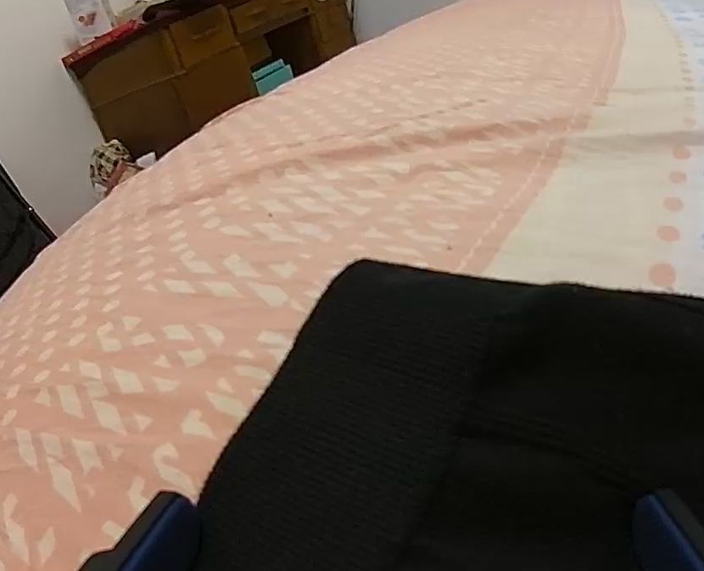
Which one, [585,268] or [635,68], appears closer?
[585,268]

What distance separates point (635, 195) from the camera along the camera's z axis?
0.22 m

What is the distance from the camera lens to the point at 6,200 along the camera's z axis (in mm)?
1295

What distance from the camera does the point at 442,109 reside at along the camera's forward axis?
0.36m

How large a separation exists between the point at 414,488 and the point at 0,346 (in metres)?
0.27

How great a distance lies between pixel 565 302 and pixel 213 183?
9.83 inches

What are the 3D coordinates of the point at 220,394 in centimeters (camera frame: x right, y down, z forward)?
(-4.3, 3.4, 16.2)

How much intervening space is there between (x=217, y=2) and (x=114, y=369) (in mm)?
1714

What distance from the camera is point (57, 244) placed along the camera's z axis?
37.6 centimetres

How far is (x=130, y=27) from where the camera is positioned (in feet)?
4.72

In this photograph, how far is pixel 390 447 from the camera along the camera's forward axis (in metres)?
0.11

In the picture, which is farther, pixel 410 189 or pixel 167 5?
pixel 167 5

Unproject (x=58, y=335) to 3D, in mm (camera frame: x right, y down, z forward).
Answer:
(-147, 20, 228)

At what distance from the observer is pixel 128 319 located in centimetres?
21.8

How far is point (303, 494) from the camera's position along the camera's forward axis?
0.11 meters

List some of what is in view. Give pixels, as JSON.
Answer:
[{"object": "bed", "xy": [343, 246]}]

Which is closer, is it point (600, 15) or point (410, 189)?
point (410, 189)

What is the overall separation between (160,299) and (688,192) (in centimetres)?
25.4
